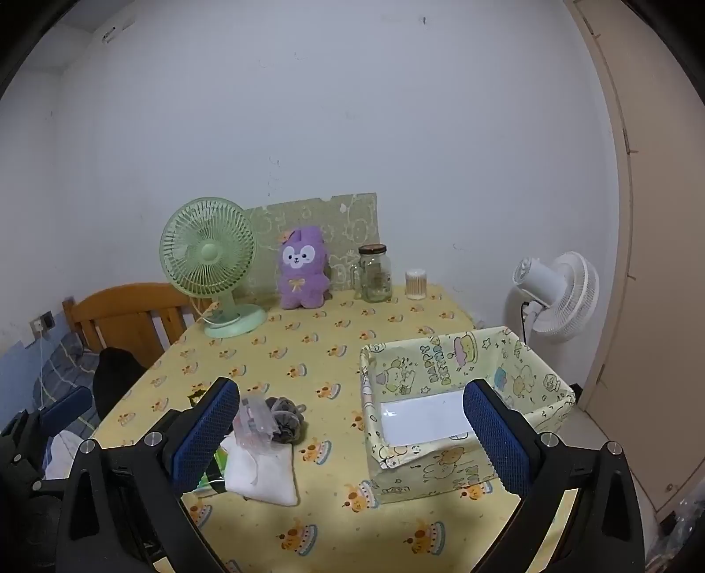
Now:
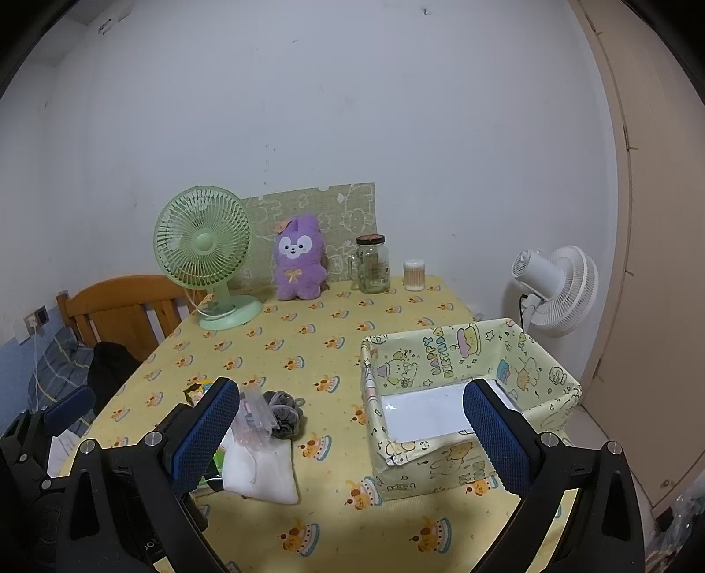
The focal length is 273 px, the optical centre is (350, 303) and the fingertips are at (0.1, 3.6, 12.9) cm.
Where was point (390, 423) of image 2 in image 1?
[386, 429]
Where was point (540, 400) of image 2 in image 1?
[535, 406]
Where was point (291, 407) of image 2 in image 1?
[292, 413]
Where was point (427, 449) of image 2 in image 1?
[418, 453]
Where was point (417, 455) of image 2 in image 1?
[409, 459]
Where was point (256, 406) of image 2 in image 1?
[258, 411]
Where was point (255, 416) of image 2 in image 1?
[257, 421]
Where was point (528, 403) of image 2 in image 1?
[523, 409]
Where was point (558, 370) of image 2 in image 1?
[553, 377]
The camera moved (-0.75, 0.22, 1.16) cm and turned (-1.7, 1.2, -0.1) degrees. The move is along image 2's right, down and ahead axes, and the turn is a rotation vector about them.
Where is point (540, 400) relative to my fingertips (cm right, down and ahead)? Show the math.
Same point in image 1: (535, 406)
Lens distortion: too large to triangulate
Depth ~ 22.8 cm
Right of the camera ~ 20.7 cm
Down from the camera ~ 10.5 cm
From the fingertips = (right, down, depth) - fingertips = (20.7, 10.5, 22.8) - (0.1, 3.6, 12.9) = (20.6, 6.9, 9.9) cm
Would closing now pinch that exact spot? no
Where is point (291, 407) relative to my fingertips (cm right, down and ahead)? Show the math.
Same point in image 1: (292, 413)
Lens distortion: small
With the camera's turn undone = (292, 413) rotated by (1.7, -1.2, 0.1) degrees = (287, 404)
Disparity in x = 287 - 291 = -4 px, too small to triangulate
Depth ~ 29.0 cm
Right of the camera ~ -6.7 cm
Down from the camera ~ 11.9 cm
From the fingertips = (right, down, depth) - fingertips = (-6.7, 11.9, 29.0) - (0.1, 3.6, 12.9) = (-6.8, 8.3, 16.1) cm
Would closing now pinch that exact spot? no
